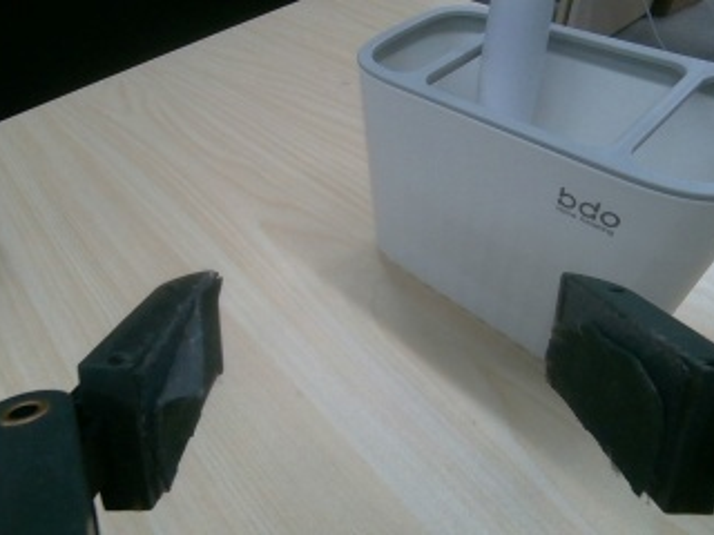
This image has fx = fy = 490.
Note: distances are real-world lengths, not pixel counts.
Straight-line distance, the spot at pixel <331, 351> to the spot at pixel <630, 23>: 2103 millimeters.
The distance of the spot at pixel <239, 348> from the spot at pixel <172, 99> is about 277 millimeters.
The direct distance between the spot at pixel <373, 277> and the spot at pixel <456, 201> works out to 83 millimeters.
Out of the spot at pixel <456, 201> and the spot at pixel <373, 277>, closest to the camera is the spot at pixel <456, 201>.
The spot at pixel <331, 351> has a depth from the camera of 239 millimeters.
The spot at pixel <630, 23> lies at roughly 1815 millimeters from the camera.
